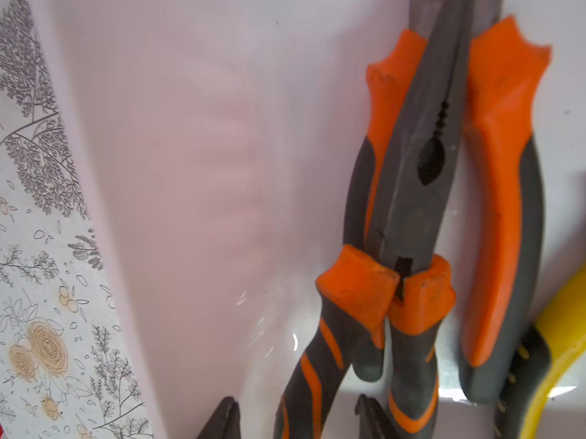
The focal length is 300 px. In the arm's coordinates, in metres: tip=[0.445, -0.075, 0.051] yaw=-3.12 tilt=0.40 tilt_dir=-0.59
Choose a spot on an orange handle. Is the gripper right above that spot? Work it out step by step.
Orange handle: at (297, 401)
Spot straight below the gripper: (307, 408)
Offset right in the picture ≈ -0.001 m
Offset up in the picture ≈ 0.008 m
Picture right, in the arm's axes = (cos(yaw), sin(yaw)) = (cos(-3.12), sin(-3.12)) = (-1.000, -0.022)
Picture up, in the arm's axes = (-sin(yaw), cos(yaw)) = (0.022, -1.000)
Move = offset right × picture right + offset up × picture up = -0.001 × (-1.000, -0.022) + 0.008 × (0.022, -1.000) = (0.001, -0.008) m
Goal = tip + move = (0.445, -0.075) + (0.001, -0.008) = (0.446, -0.083) m
Length of the move = √(0.001² + (-0.008)²) = 0.008 m
Lined up (within 0.02 m)? 0.008 < 0.02, so yes
